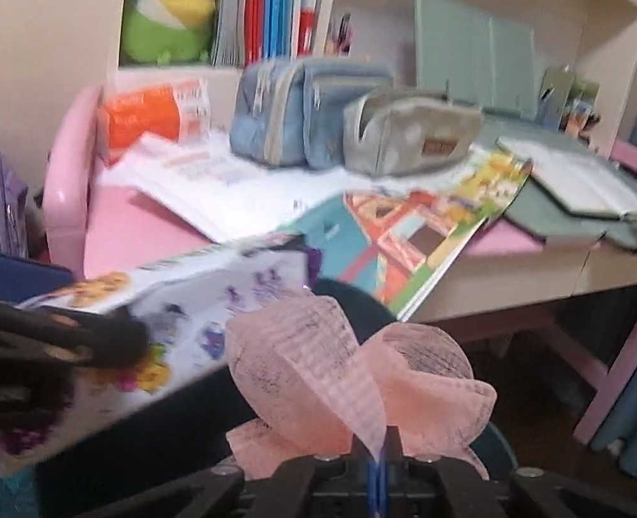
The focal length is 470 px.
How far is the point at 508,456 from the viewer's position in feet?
0.658

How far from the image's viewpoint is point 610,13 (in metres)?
0.889

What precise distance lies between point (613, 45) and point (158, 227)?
3.657 ft

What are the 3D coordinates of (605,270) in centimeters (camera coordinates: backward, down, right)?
(-54.7, 0.5, 38.1)

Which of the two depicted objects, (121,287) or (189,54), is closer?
(121,287)

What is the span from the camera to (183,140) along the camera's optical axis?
0.512 metres

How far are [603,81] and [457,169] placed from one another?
2.494 feet

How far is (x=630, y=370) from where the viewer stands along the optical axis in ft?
3.167

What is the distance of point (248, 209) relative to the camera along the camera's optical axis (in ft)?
1.184

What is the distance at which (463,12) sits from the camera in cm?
76.3

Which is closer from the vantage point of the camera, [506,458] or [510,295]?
[506,458]

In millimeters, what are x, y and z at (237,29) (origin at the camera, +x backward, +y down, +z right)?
(-570, -307, -114)

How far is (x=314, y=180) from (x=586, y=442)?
1.145m

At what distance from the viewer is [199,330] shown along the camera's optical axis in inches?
7.03

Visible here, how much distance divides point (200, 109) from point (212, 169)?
0.499 feet

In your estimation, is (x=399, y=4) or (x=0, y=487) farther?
(x=399, y=4)

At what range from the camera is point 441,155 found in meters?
0.488

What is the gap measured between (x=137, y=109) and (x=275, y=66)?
0.585 feet

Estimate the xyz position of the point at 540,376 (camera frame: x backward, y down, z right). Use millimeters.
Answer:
(-1298, 350, 677)

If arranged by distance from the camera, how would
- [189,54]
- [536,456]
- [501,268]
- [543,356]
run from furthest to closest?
[543,356]
[536,456]
[189,54]
[501,268]

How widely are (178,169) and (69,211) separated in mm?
111

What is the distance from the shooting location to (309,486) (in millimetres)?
82

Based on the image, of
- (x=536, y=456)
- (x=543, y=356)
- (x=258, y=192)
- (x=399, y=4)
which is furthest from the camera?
(x=543, y=356)
